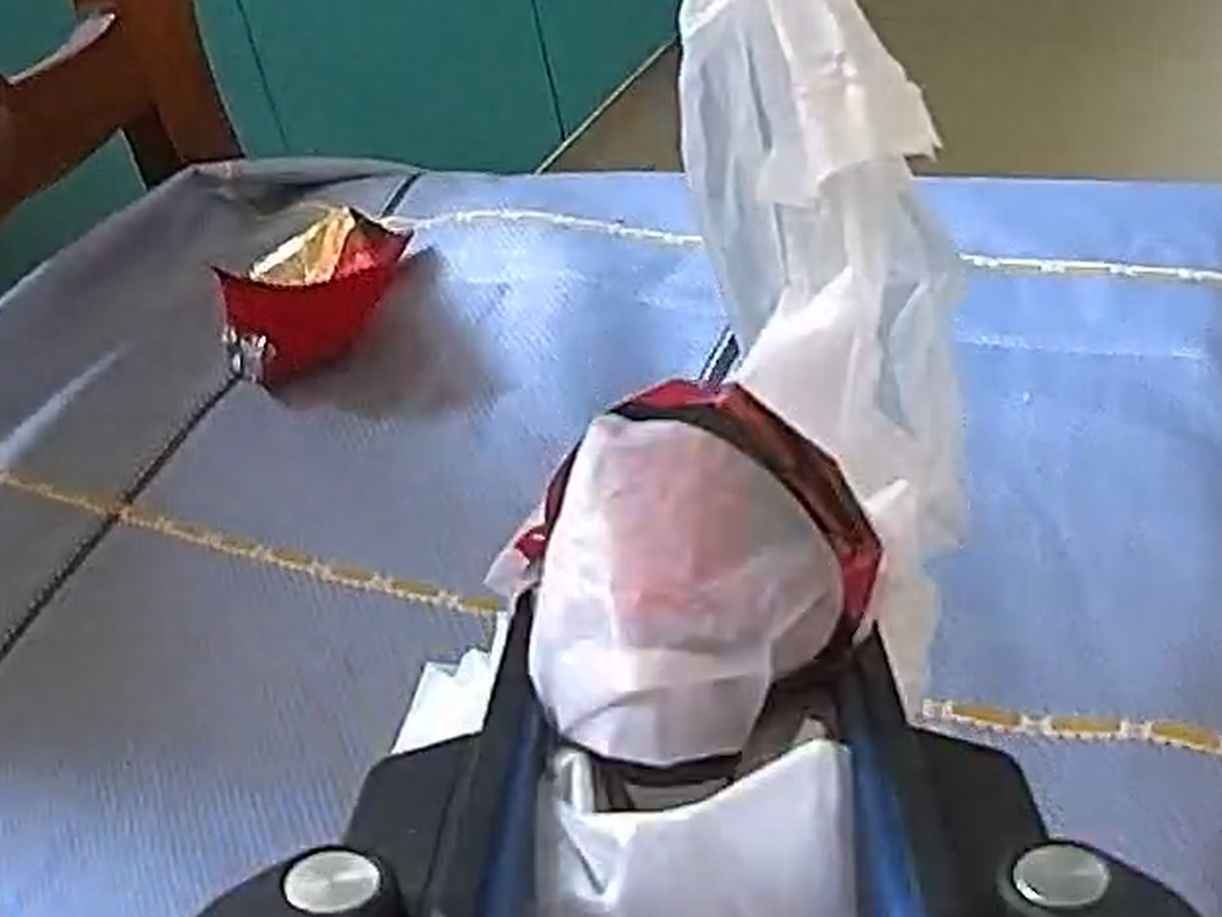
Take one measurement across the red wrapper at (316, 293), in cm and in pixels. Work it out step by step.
Actual size: about 6.4 cm
Endpoints: (233, 341), (409, 241)
Size in pixels = sqrt((409 - 233)^2 + (341 - 241)^2) = 202 px
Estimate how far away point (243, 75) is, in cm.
85.4
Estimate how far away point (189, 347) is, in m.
0.40
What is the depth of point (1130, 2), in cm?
153.7
